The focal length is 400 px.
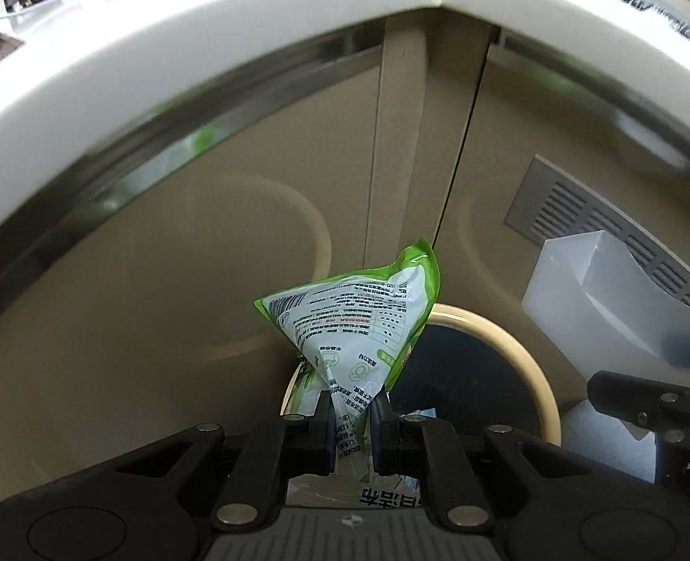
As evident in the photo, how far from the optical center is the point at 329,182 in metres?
0.286

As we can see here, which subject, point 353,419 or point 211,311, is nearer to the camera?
point 353,419

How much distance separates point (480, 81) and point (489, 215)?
134mm

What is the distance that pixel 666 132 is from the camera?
7.22 inches

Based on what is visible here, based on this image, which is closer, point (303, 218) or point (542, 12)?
point (542, 12)

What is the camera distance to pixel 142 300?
198 millimetres

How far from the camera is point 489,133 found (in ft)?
0.991

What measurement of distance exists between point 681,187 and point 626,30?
0.394ft

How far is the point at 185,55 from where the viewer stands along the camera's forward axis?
0.128m

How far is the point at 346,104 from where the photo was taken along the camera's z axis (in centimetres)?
24.5

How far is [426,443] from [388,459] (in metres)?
0.015

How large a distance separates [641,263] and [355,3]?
0.289 metres

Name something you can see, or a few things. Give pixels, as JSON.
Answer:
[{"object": "printed wrapper", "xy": [390, 496]}]

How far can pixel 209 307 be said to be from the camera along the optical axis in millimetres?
256

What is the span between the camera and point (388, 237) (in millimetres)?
449

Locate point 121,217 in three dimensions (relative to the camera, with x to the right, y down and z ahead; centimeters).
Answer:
(-10.3, -3.0, 15.9)

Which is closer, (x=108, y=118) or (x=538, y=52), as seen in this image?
(x=108, y=118)

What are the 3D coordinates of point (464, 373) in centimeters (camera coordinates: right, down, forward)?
(15.1, 11.6, 47.2)
